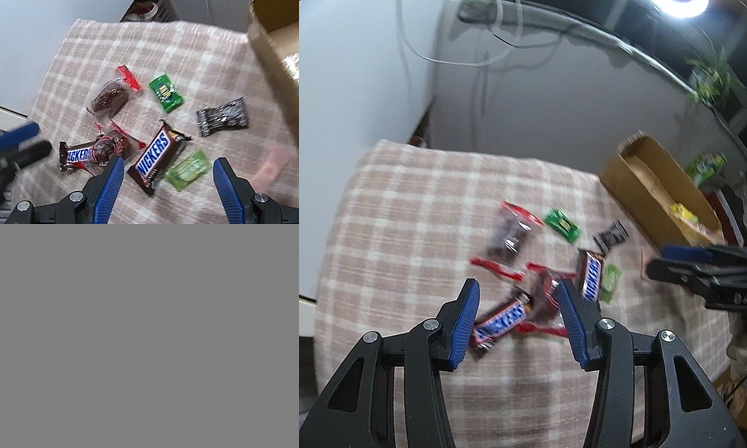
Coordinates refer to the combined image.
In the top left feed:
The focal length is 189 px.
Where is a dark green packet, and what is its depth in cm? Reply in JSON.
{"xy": [166, 92], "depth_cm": 21.0}
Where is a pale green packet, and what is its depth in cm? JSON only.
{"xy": [189, 170], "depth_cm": 17.9}
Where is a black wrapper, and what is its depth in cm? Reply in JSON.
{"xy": [222, 116], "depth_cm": 17.7}
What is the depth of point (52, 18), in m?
0.302
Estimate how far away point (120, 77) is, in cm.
22.4
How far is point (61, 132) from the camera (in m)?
0.258
